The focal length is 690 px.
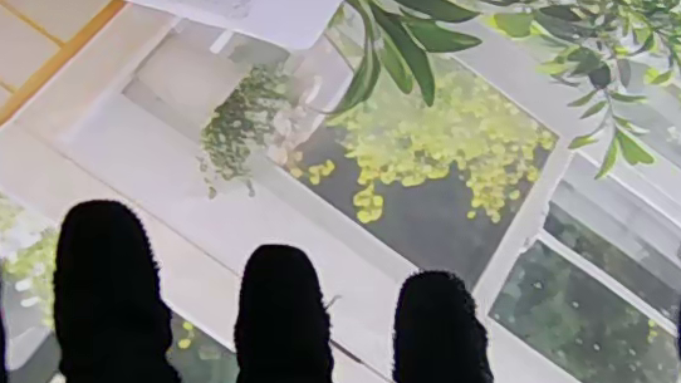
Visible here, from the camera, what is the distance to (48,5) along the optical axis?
502 mm

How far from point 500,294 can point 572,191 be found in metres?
0.119

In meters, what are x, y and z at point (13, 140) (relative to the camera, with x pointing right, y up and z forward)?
(-0.233, 0.037, 0.470)

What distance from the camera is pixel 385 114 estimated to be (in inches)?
22.25

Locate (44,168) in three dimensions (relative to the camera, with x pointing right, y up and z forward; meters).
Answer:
(-0.211, 0.016, 0.472)

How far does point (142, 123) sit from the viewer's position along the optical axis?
500 millimetres

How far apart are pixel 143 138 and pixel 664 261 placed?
46.0 cm

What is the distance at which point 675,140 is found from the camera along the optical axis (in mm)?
664

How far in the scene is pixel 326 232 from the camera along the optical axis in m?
0.524

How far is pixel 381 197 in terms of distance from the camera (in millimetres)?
550

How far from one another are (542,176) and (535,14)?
5.89 inches

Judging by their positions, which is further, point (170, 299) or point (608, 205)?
point (608, 205)

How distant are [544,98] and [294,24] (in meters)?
0.235

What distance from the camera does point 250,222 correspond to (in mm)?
504

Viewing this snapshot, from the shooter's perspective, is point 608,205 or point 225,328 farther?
point 608,205

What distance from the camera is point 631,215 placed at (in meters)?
0.634

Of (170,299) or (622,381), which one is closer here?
(170,299)

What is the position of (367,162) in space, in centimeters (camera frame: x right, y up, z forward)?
(2.0, 2.2, 55.1)

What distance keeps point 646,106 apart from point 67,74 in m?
0.506

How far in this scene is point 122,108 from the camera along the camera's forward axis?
0.499 m

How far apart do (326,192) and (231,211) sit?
76 mm
